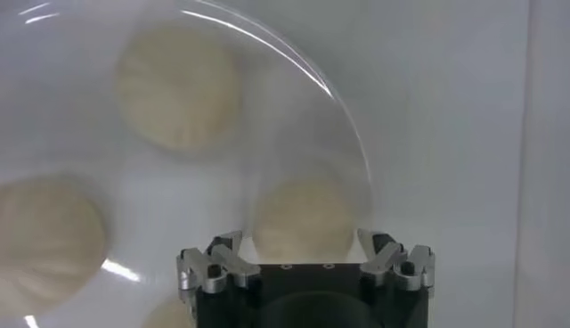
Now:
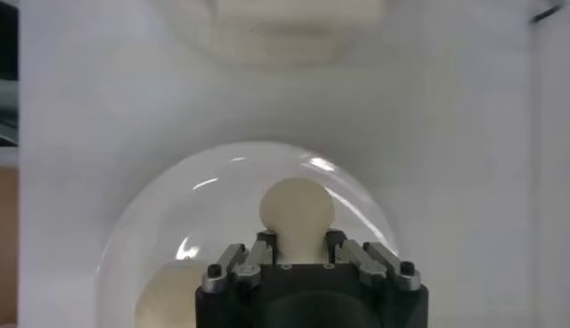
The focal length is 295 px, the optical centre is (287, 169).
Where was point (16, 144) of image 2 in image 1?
out of view
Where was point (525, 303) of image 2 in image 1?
[504, 252]
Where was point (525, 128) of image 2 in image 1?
[520, 42]
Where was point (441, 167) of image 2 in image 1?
[423, 75]
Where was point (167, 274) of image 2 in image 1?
[12, 192]
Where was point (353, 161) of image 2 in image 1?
[312, 52]
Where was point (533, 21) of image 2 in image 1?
out of view
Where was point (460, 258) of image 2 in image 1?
[440, 194]
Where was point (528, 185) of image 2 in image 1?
[518, 112]
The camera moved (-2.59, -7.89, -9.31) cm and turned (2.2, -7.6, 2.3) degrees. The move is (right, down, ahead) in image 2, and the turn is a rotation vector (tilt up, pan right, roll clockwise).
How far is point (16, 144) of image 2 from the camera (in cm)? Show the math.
Match in image 1: out of view, so can't triangulate
Depth: about 73.7 cm
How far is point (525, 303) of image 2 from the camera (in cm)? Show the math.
Match in image 1: (504, 252)
Lens distortion: small
Corrected for the turn = (504, 252) rotated by (-2.2, 7.6, -2.3) degrees = (579, 264)
Disparity in x = 579 - 525 = 54 px
Pixels from centre = 579 - 287 = 292 px
Depth = (focal length * move right - pixels from centre * move ahead) / disparity = (295 * (-2.59) - 292 * (-9.31)) / 54 = (-764.05 - (-2718.52)) / 54 = 1954.47 / 54 = 36.2 cm
